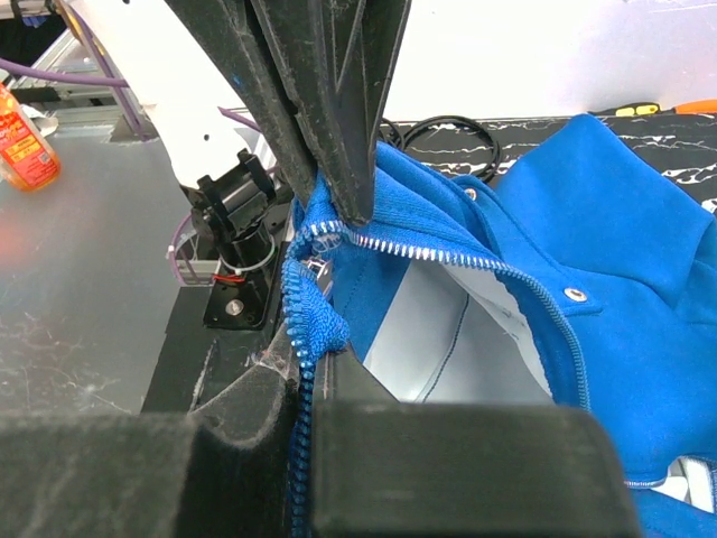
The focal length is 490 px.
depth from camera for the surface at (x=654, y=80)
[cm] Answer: Approximately 70.0 centimetres.
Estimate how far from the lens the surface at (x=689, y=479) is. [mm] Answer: The depth is 372 millimetres.
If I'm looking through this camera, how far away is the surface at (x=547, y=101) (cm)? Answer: Estimated at 74.3 centimetres.
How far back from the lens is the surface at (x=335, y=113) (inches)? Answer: About 4.9 inches from the camera.
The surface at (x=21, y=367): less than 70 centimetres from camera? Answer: yes
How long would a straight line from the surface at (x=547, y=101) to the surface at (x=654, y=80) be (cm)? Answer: Close to 14.2 centimetres.
